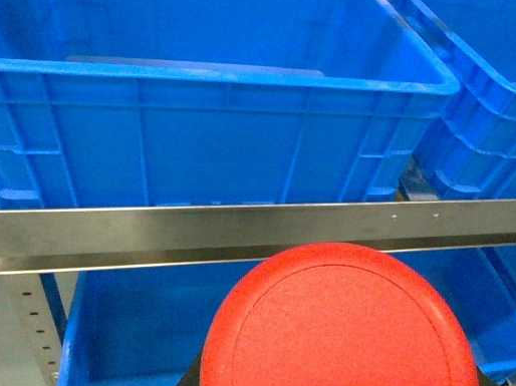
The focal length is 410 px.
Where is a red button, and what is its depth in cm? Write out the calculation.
Location: (339, 342)
Endpoints: (208, 334), (465, 334)
Span in the image = 465 - 208 = 257 px
True span ≈ 4.4 cm
Distance = focal length * true span / span in the image = 410 * 4.4 / 257 = 7.0 cm
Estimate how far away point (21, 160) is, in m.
0.33
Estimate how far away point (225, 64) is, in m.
0.62
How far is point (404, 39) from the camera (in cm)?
43.8
